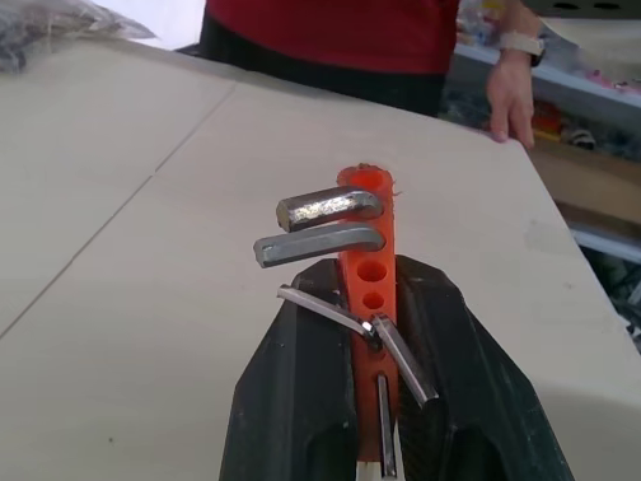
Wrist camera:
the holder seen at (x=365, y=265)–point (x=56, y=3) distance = 67 centimetres
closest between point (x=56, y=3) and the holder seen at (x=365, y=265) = the holder seen at (x=365, y=265)
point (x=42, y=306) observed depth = 27 centimetres
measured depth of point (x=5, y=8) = 49 centimetres
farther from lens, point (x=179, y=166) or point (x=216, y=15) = point (x=216, y=15)
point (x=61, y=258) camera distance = 30 centimetres
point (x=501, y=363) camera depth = 7 centimetres
